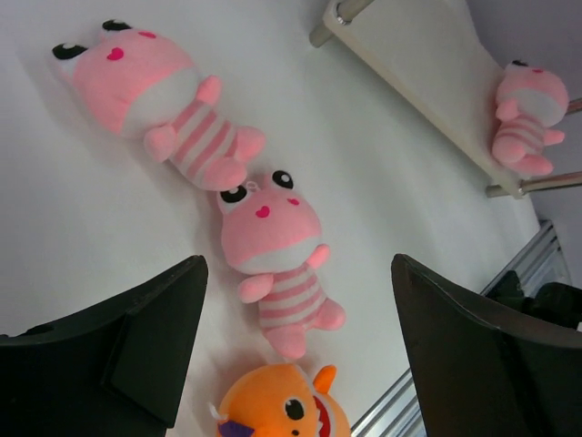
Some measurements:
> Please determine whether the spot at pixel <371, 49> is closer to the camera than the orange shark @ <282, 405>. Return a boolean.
False
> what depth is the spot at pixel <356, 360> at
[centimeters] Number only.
50.3
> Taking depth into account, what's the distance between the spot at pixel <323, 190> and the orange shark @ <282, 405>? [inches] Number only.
10.8
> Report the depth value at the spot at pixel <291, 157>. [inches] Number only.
18.7
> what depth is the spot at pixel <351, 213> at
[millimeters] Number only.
520
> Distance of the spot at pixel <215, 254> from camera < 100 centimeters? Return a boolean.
True
